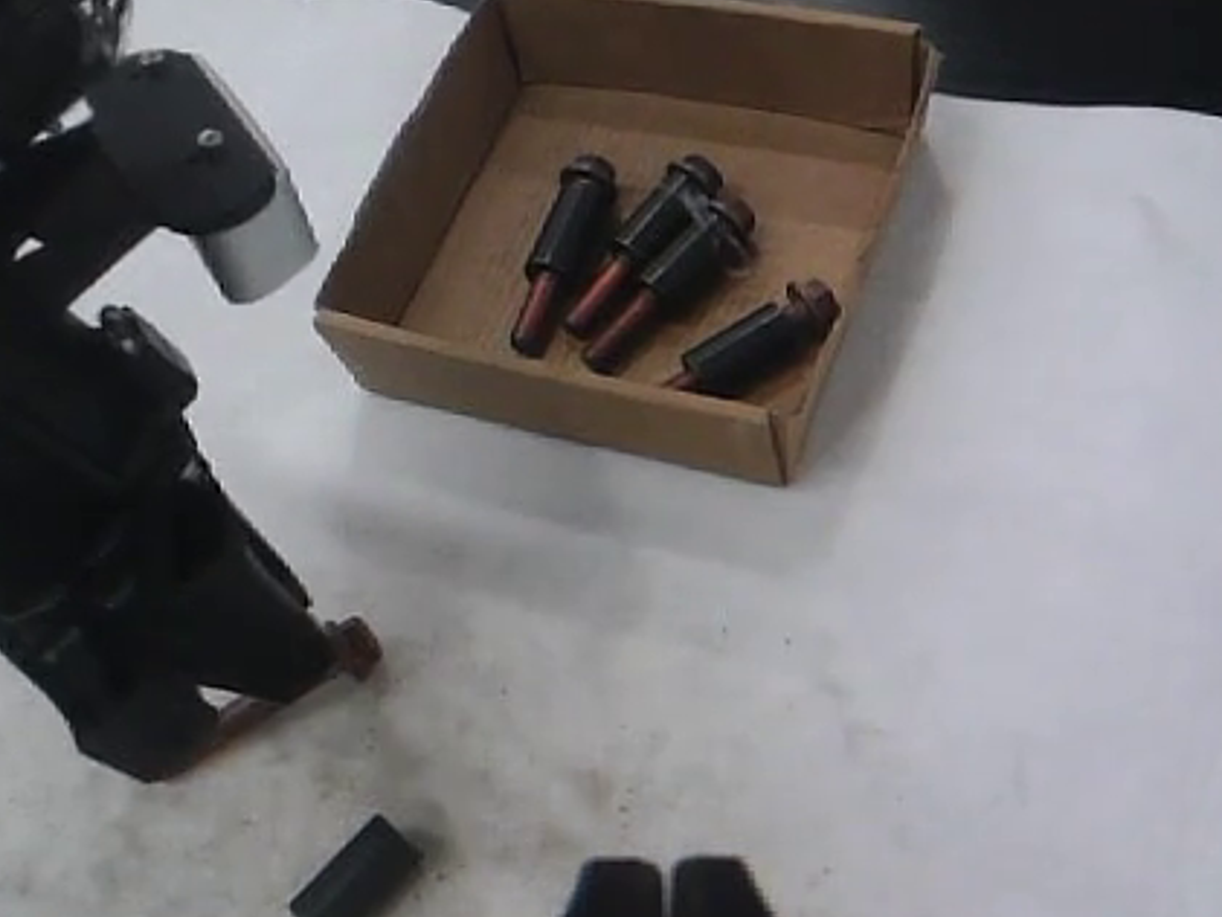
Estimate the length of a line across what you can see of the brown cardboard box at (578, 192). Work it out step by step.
Physical span ~ 16.0 cm
Edges: (393, 146), (866, 264)
Apparent span = sqrt((866 - 393)**2 + (264 - 146)**2) = 487 px
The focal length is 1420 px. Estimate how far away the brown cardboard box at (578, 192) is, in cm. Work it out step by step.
Distance = focal length * physical span / apparent span = 1420 * 16.0 / 487 = 46.7 cm
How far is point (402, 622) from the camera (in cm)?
42.8
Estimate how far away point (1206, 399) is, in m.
0.419
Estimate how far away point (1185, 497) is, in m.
0.406
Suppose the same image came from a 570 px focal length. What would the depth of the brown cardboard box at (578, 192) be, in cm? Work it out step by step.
Distance = focal length * physical span / apparent span = 570 * 16.0 / 487 = 18.7 cm
